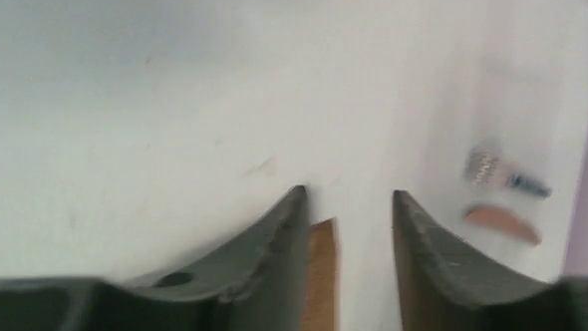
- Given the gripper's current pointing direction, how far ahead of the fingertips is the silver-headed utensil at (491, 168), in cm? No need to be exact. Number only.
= 15
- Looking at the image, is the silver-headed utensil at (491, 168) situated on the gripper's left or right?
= right
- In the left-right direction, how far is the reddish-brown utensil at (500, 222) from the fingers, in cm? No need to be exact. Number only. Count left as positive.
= -15
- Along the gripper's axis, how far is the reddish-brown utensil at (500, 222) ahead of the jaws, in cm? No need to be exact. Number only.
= 13
